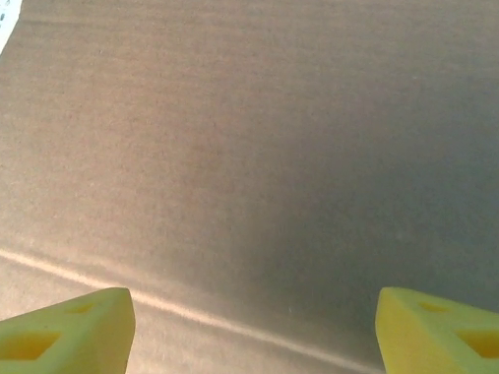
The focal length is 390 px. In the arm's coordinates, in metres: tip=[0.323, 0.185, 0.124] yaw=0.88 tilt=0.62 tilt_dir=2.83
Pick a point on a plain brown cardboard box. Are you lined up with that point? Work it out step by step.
Plain brown cardboard box: at (254, 129)
Going straight down, the gripper lands at: (278, 282)
Offset right in the picture ≈ -0.010 m
Offset up in the picture ≈ 0.051 m
Picture right, in the arm's axes = (cos(yaw), sin(yaw)) = (cos(0.88), sin(0.88)) = (0.637, 0.771)
Picture up, in the arm's axes = (-sin(yaw), cos(yaw)) = (-0.771, 0.637)
Move = offset right × picture right + offset up × picture up = -0.010 × (0.637, 0.771) + 0.051 × (-0.771, 0.637) = (-0.046, 0.025) m
New position = tip + move = (0.323, 0.185) + (-0.046, 0.025) = (0.277, 0.210) m
Distance to move = √((-0.046)² + 0.025²) = 0.052 m
Lined up (within 0.02 m)? 0.052 ≥ 0.02, so no
